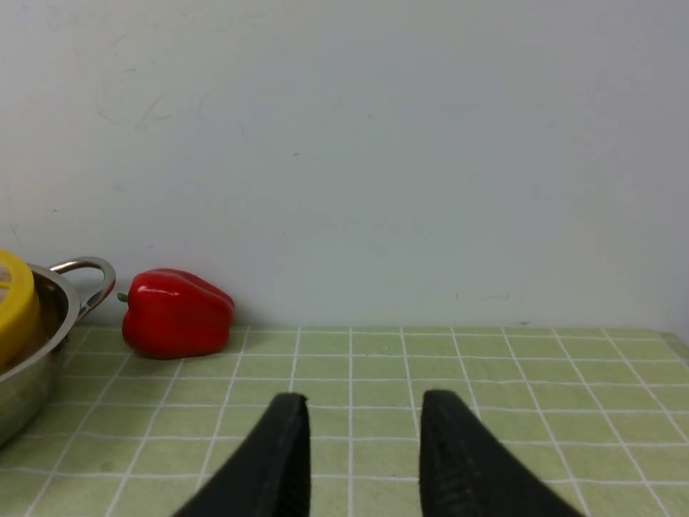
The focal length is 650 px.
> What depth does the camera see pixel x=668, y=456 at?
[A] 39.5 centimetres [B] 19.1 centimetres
[A] 39.5 centimetres
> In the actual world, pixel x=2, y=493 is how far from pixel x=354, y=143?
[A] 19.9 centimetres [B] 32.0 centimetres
[B] 32.0 centimetres
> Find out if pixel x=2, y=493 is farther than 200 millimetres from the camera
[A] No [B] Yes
[B] Yes
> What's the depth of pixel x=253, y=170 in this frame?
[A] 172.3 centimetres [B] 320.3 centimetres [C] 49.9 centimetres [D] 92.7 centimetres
[C] 49.9 centimetres
